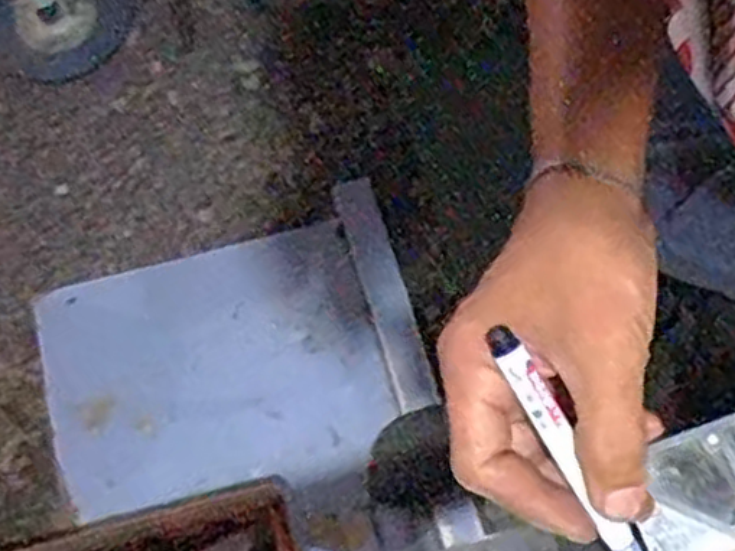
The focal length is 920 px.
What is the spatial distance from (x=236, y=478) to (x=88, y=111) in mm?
663

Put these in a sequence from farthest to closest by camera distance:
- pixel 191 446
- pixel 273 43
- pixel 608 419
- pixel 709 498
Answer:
1. pixel 273 43
2. pixel 191 446
3. pixel 709 498
4. pixel 608 419

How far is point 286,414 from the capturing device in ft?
4.273

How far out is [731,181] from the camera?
504 mm

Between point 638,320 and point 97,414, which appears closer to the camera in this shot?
point 638,320

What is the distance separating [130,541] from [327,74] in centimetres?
82.0

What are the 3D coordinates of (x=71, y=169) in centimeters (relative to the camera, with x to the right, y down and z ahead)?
(-47.9, -17.2, 146.0)

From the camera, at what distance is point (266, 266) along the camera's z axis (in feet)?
4.625

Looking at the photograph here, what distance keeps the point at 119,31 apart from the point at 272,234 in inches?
18.21

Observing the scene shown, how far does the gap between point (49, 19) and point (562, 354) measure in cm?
138.1

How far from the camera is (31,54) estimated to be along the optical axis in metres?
1.477

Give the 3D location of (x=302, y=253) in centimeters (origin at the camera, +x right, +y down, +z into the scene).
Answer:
(-10.3, -3.5, 142.4)

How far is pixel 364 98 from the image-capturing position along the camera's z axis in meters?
1.543

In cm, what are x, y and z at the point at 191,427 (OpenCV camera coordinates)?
(-24.9, 21.3, 128.8)

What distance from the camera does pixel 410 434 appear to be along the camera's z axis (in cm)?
130.3

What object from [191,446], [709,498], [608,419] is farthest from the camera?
[191,446]

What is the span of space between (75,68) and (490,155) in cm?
70.3

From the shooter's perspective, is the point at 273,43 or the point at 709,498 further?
the point at 273,43

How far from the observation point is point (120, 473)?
1253mm

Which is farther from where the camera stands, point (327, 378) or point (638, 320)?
point (327, 378)

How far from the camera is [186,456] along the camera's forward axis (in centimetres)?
126.9

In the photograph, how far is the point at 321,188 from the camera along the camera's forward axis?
1.477m

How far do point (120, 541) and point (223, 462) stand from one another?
0.181 metres
